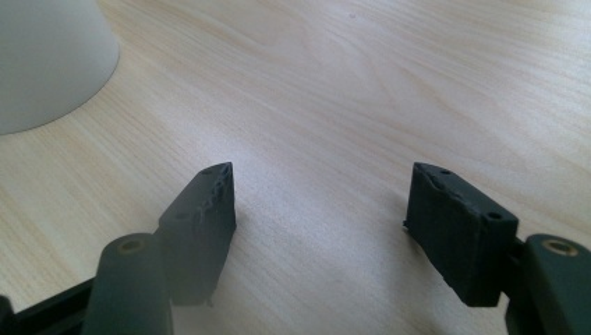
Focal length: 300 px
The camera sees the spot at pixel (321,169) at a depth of 118 mm.
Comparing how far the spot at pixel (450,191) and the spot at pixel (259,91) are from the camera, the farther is the spot at pixel (259,91).
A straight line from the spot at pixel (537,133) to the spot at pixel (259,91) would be 120 mm long.
